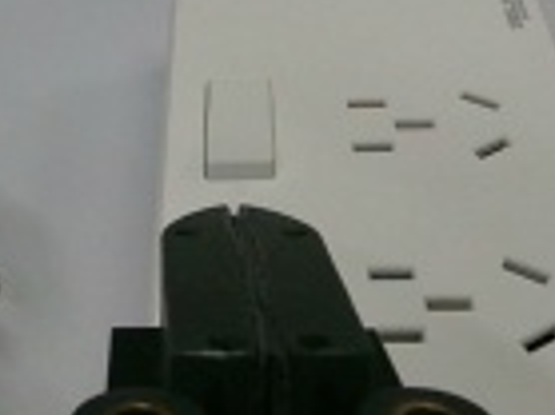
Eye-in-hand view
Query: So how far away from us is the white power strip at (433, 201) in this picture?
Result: 17 cm.
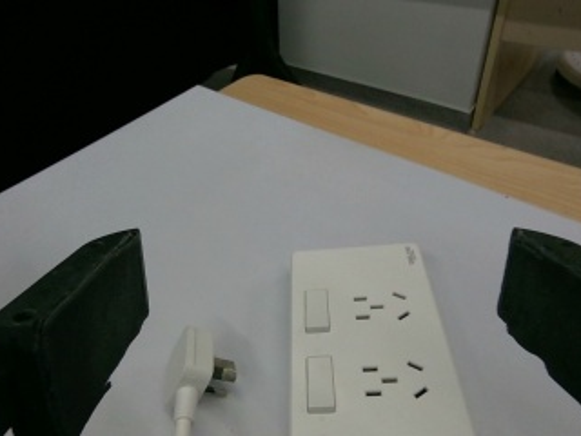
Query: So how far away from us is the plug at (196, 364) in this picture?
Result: 21 cm.
